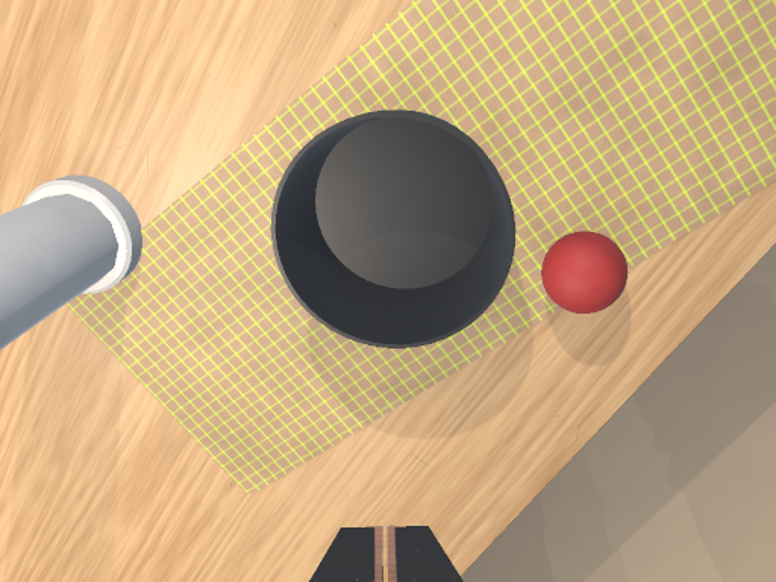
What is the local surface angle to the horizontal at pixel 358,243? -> 0 degrees
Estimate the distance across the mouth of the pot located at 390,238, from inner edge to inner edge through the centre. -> 5.6 in
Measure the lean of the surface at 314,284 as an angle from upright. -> 5 degrees
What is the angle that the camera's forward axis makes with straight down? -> 23 degrees
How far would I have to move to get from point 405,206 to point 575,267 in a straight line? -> 4.9 in
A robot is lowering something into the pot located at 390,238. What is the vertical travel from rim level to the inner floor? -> 3.0 in
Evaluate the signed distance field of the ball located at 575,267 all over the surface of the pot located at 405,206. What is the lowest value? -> 1.4 in
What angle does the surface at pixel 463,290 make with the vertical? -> 7 degrees
